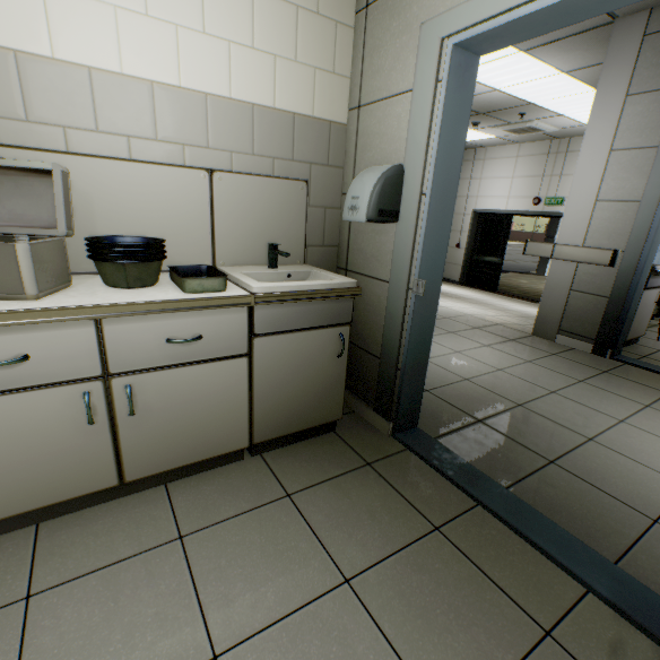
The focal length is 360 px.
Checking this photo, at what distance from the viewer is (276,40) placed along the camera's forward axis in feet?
6.44

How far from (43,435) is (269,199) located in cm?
161

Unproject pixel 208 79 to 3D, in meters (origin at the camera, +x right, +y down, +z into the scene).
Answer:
(-0.61, -1.26, 1.85)

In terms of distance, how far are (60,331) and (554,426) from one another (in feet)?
9.61

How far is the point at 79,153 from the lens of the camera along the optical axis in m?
1.65

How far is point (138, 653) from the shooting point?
109 cm

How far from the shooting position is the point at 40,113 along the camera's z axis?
1.55m

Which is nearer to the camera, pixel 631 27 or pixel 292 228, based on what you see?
pixel 292 228

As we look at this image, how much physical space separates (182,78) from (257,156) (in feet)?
1.59

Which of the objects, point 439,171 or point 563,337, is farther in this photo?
point 563,337

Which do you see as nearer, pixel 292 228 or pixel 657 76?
pixel 292 228

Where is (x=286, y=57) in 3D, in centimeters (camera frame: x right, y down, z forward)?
(-24, -149, 202)

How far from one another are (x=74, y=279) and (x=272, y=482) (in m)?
1.36

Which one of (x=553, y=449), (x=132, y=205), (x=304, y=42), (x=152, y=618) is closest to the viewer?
(x=152, y=618)

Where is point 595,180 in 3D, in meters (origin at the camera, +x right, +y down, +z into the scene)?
(2.84, -1.60, 3.92)

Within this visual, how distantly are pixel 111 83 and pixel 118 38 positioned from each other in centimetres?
18

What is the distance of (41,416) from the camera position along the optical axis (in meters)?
1.37

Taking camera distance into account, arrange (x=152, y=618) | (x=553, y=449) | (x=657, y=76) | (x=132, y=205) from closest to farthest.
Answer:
(x=152, y=618), (x=132, y=205), (x=553, y=449), (x=657, y=76)

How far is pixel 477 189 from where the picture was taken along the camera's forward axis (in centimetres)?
1061

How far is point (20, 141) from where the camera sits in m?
1.55

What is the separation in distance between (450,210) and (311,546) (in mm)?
1760

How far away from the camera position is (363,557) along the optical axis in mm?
1462

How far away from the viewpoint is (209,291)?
158 centimetres
